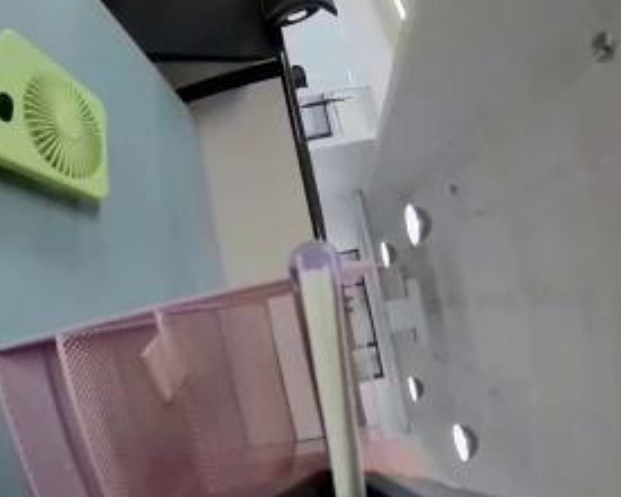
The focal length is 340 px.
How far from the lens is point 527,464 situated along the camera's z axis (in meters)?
3.937

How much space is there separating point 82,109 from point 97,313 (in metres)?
0.225

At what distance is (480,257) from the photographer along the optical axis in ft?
16.688

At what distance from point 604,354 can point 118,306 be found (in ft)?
13.452

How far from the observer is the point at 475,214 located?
502.3 cm

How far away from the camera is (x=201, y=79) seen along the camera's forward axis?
87.1 centimetres

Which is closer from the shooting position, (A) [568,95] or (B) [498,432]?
(A) [568,95]

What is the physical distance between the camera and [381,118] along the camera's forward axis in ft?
14.775

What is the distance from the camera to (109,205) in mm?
410

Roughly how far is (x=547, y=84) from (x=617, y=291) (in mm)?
2216

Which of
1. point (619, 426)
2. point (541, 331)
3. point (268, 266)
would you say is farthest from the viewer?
point (541, 331)

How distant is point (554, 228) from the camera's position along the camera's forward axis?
11.047ft

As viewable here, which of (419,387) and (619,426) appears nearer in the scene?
(619,426)

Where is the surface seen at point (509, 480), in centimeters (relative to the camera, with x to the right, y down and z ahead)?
(298.5, 337.7, 381.8)

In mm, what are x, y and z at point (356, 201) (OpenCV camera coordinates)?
(1020, -1069, 7600)

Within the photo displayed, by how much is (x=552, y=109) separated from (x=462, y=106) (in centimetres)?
114.8

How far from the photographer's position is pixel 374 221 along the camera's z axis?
7.452 meters

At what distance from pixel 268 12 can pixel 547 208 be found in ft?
12.780

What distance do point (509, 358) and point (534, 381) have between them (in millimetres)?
623

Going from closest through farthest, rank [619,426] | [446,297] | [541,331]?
[619,426], [541,331], [446,297]

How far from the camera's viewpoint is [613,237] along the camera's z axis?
2.530 meters

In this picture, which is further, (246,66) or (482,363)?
(482,363)

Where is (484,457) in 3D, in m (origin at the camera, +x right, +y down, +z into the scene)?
(2.924, 3.426, 4.542)
